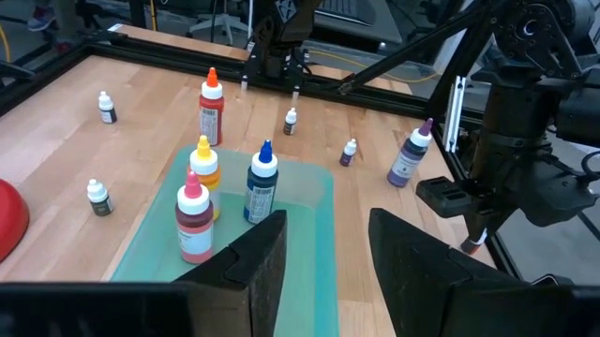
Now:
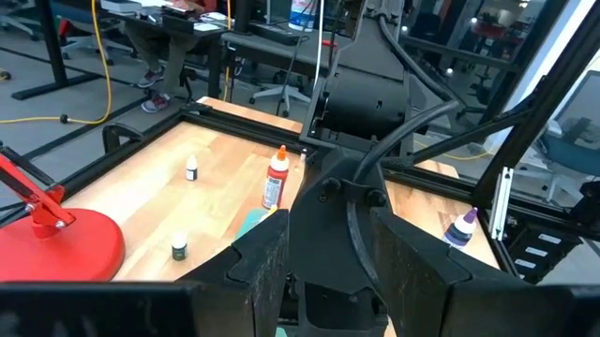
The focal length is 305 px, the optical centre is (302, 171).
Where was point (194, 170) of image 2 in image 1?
[111, 111]
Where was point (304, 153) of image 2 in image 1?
[245, 81]
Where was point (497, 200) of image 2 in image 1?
[450, 112]
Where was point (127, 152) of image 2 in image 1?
[15, 95]
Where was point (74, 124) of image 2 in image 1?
out of view
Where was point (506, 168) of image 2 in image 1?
[459, 78]
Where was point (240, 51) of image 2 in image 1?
out of view
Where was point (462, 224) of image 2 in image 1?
[418, 137]
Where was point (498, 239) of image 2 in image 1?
[451, 151]
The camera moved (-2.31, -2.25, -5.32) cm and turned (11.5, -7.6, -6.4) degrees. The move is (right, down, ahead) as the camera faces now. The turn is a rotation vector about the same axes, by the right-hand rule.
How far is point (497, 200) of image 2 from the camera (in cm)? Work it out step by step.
Same point in image 1: (450, 112)
Lens distortion: small
Without the rotation = (450, 112) rotated by (-11.5, 7.6, 6.4) degrees = (504, 192)
Disparity in y = 192 − 200 = -8 px, too small to triangulate
Depth by eye ≈ 62.8 cm
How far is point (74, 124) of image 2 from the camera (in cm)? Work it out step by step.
Same point in image 1: out of view, so can't triangulate
Depth by eye ≈ 222.4 cm
